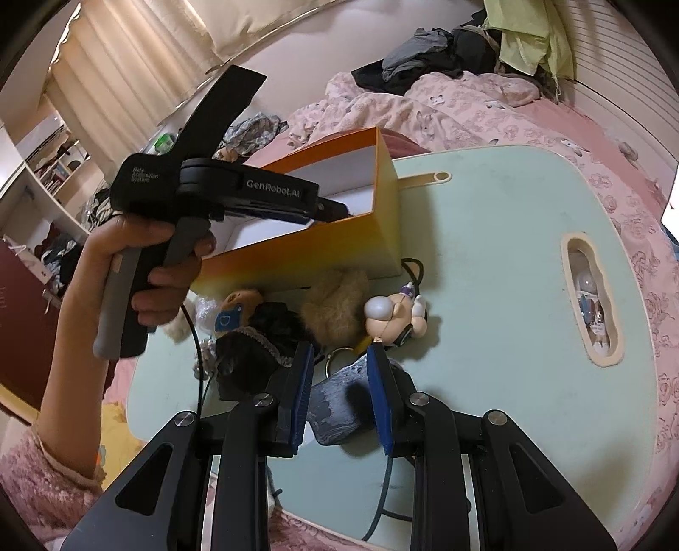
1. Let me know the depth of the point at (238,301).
That's 22.9 cm.
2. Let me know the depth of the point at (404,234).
That's 23.6 cm.
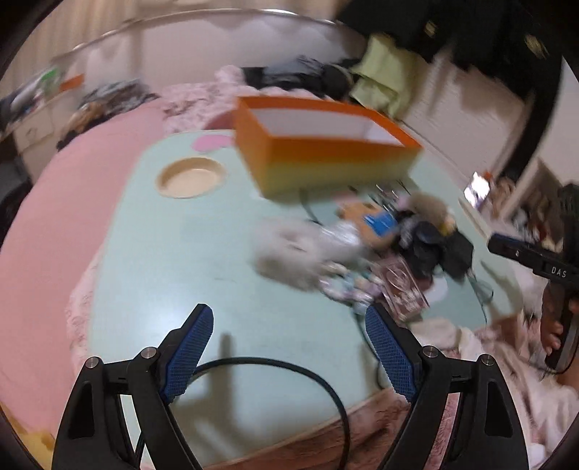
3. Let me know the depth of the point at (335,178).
That's 23.6 cm.
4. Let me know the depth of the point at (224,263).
That's 16.3 cm.
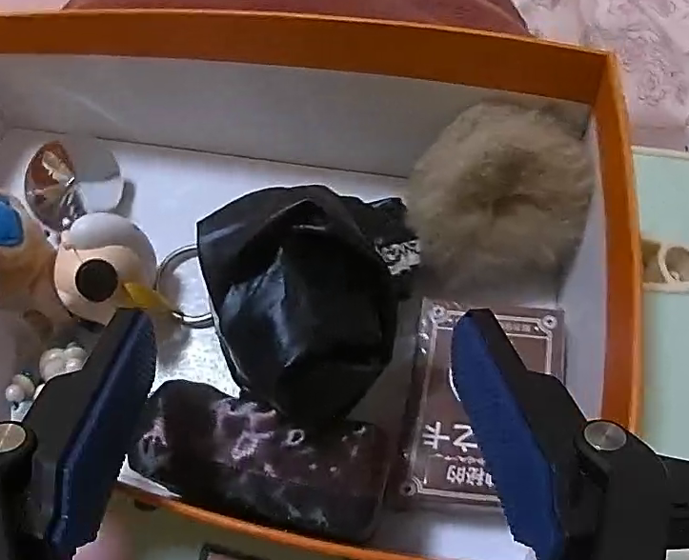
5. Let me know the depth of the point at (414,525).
That's 14.9 cm.
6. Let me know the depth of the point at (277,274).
That's 11.4 cm.
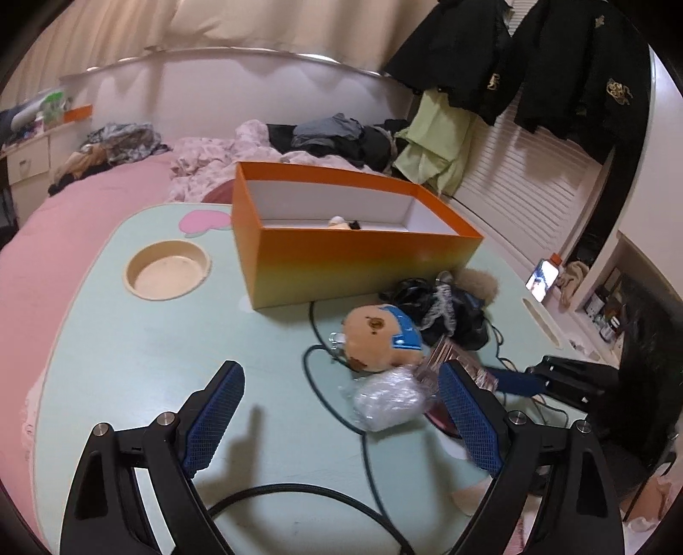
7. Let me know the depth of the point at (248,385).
That's 13.8 cm.
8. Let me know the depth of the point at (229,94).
That's 94.6 cm.
